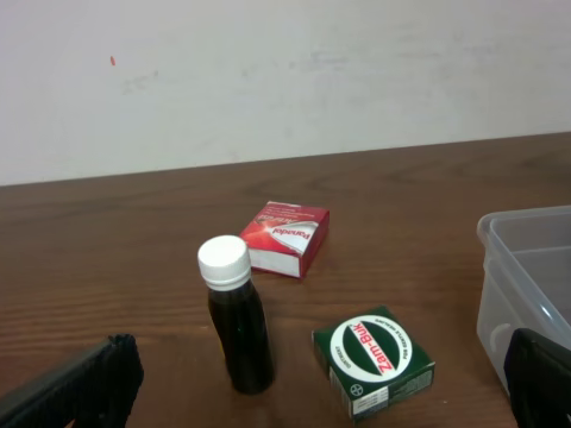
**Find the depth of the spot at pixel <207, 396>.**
10.8 inches

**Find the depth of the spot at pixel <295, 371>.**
11.1 inches

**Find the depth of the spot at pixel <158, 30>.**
20.5 inches

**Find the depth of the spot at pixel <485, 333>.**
10.6 inches

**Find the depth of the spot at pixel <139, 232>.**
18.7 inches

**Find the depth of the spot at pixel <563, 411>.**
2.8 inches

